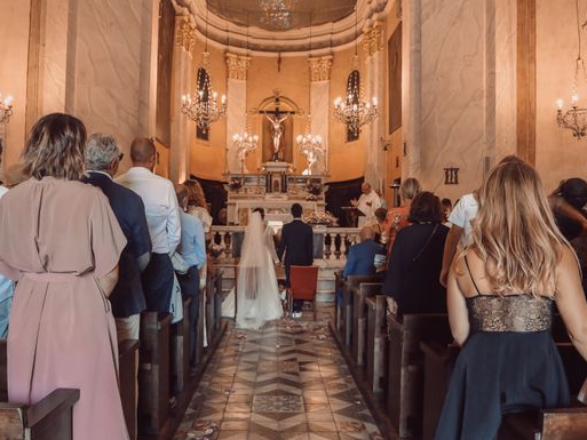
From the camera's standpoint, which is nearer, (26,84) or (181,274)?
(181,274)

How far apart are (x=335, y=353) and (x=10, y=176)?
4.73 m

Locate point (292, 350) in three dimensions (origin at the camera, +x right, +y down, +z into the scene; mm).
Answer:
(-14, 1484, 6624)

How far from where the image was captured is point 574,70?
387 inches

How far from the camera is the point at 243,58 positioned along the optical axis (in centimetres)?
2197

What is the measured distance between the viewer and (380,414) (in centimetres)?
445

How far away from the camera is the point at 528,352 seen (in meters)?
2.30

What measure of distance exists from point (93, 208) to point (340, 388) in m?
3.52

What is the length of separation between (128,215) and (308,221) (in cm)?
934

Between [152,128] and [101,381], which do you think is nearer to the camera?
[101,381]

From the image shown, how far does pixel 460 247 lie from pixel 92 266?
164 cm

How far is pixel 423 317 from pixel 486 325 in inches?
57.3

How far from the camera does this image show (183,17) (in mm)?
17562

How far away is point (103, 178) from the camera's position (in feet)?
10.4

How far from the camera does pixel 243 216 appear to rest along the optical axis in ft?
49.4

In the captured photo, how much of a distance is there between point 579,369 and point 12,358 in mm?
2729

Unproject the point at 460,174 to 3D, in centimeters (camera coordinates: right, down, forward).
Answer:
(305, -83, 1082)

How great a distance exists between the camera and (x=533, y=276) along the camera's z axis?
220 cm

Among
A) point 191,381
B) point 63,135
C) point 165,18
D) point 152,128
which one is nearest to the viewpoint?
point 63,135

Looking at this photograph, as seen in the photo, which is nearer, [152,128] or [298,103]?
[152,128]

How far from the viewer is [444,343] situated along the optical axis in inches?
148

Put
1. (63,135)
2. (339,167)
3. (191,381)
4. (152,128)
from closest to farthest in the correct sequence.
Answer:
1. (63,135)
2. (191,381)
3. (152,128)
4. (339,167)

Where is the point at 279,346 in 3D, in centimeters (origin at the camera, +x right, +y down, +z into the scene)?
(-16, 148, 678)
